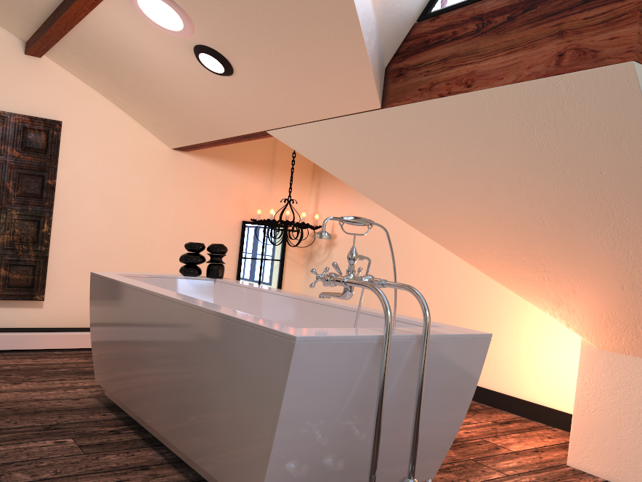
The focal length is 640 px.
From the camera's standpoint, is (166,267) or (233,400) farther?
(166,267)

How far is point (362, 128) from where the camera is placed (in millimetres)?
3165

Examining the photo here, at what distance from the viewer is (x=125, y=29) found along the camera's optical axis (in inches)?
141

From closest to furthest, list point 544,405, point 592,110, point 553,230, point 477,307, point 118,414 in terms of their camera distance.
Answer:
point 592,110 → point 553,230 → point 118,414 → point 544,405 → point 477,307

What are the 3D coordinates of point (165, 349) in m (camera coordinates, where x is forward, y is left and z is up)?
(2.52, 0.61, -0.42)

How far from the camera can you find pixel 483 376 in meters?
4.05

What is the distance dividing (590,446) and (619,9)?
1844 mm

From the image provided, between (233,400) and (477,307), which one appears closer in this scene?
(233,400)

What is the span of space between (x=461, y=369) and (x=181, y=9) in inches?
83.7

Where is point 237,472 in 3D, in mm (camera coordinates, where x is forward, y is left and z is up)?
(2026, 263, -731)

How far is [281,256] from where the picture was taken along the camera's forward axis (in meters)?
5.72

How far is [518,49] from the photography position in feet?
7.76

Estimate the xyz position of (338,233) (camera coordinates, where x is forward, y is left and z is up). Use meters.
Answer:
(5.45, -0.14, 0.06)

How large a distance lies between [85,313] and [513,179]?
3445mm

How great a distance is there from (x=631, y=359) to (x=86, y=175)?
3798 millimetres

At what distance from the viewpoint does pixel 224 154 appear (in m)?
5.38

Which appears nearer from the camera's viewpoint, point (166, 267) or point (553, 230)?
point (553, 230)

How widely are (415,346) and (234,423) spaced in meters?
0.62

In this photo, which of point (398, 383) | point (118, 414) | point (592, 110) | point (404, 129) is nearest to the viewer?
point (398, 383)

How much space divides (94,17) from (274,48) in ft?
4.15

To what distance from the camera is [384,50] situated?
289 cm

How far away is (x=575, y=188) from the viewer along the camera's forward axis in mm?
2410

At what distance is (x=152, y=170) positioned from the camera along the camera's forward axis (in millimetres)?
5033
